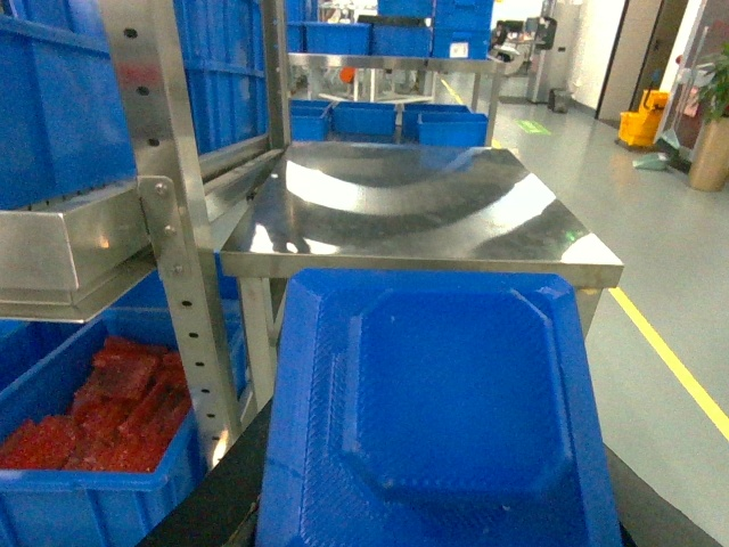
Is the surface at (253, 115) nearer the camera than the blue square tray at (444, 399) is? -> No.
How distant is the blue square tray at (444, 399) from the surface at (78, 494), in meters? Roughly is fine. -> Looks like 0.75 m.
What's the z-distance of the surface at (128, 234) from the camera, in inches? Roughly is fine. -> 19 in from the camera.
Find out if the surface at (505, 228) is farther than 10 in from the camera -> Yes.
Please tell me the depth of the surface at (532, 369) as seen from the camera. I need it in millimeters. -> 65 mm or so.
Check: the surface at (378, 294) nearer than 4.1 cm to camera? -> No.
